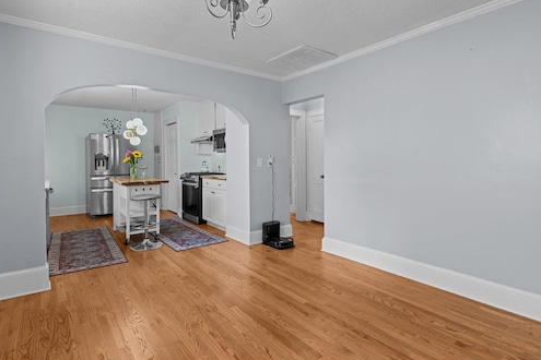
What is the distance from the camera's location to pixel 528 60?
2.33m

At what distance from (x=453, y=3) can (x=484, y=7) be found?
287 mm

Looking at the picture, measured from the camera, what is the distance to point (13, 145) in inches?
108

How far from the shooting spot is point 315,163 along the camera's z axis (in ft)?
20.5

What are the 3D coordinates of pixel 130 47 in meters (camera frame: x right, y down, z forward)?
(-1.58, -1.50, 3.24)

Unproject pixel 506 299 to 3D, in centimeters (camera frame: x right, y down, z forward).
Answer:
(198, 100, 250)

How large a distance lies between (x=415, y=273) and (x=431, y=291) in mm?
259

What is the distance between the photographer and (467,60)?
8.71 ft

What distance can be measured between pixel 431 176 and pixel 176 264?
3.02 m

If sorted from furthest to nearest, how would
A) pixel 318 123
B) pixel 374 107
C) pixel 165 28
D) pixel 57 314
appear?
pixel 318 123, pixel 374 107, pixel 165 28, pixel 57 314

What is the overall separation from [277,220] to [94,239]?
294cm

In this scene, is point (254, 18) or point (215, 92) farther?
point (215, 92)

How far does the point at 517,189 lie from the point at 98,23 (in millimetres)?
4027

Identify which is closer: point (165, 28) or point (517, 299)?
point (517, 299)

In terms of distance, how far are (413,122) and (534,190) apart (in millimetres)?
1164

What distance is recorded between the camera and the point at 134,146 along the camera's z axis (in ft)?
24.8

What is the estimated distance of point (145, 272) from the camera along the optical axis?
3.34 metres

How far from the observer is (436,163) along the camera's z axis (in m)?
2.92

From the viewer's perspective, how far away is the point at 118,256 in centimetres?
385

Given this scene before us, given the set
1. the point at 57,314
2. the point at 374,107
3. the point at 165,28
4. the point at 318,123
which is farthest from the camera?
the point at 318,123

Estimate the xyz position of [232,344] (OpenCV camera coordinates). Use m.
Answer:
(-0.26, 1.13, 2.05)

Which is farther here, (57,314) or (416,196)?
(416,196)

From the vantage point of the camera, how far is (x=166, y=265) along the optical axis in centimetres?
354
